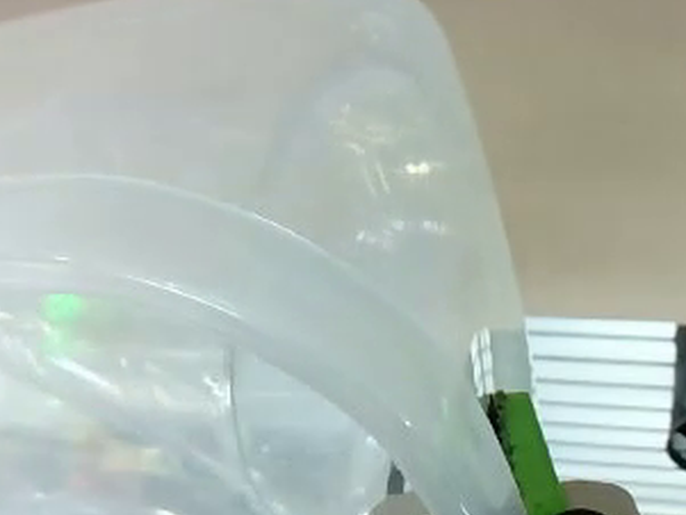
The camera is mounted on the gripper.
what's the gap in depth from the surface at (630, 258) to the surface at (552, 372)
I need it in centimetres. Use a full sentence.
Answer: The surface at (552, 372) is farther from the camera than the surface at (630, 258) by 30.1 cm.
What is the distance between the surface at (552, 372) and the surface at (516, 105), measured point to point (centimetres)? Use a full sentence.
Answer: From the surface at (552, 372) to the surface at (516, 105) it is 38.4 cm.
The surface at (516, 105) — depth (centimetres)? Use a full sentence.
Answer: From where the picture was taken, the surface at (516, 105) is about 32.4 cm away.
